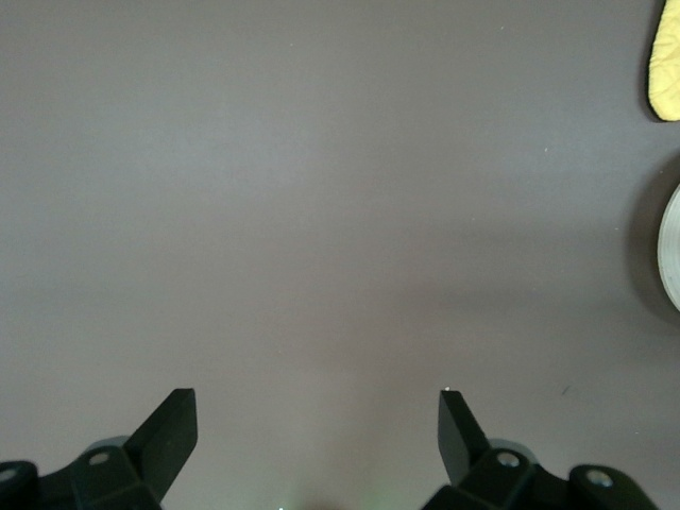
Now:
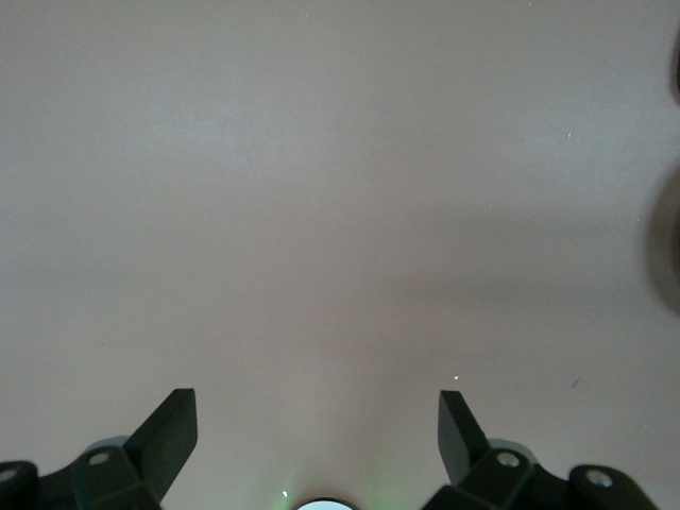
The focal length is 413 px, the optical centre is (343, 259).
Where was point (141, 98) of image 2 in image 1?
[135, 125]
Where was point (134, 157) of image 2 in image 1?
[128, 181]
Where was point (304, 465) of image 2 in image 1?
[300, 480]
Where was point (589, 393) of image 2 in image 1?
[578, 400]
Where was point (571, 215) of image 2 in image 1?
[551, 226]
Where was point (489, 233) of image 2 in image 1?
[473, 245]
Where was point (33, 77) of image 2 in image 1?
[32, 107]
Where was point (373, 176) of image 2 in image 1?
[359, 194]
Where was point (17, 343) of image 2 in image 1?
[15, 365]
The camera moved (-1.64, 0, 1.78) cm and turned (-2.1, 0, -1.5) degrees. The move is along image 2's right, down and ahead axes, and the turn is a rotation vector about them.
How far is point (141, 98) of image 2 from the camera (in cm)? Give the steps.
Match in image 1: (135, 125)
Lens distortion: small
With the camera's turn undone = (135, 125) rotated by (2.1, 0, 1.5) degrees = (136, 103)
Shift in x = 136 - 141 = -5 px, too small to triangulate
Estimated depth ≈ 58.5 cm
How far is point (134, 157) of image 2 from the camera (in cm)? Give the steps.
Match in image 1: (128, 181)
Lens distortion: small
With the camera's turn undone = (128, 181) rotated by (2.1, 0, 1.5) degrees = (129, 160)
Shift in x = 129 - 134 = -5 px, too small to triangulate
Estimated depth ≈ 60.3 cm
